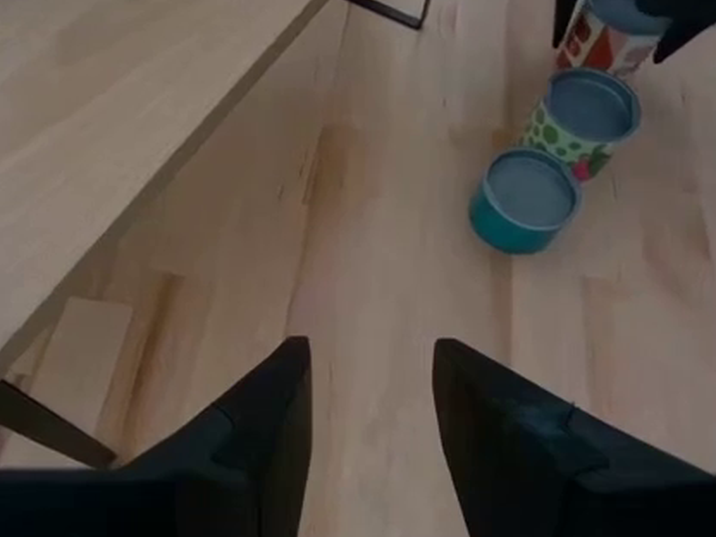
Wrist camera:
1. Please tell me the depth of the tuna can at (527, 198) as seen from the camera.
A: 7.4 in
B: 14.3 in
B: 14.3 in
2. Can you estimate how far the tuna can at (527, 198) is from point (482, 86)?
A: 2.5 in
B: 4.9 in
B: 4.9 in
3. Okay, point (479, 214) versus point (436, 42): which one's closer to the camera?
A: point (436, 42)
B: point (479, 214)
B: point (479, 214)
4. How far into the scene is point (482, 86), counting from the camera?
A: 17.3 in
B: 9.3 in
A: 17.3 in
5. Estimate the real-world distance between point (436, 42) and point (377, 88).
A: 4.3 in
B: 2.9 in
B: 2.9 in
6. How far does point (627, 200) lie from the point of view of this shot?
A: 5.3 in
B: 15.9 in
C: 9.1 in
B: 15.9 in
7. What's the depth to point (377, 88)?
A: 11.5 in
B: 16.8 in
B: 16.8 in
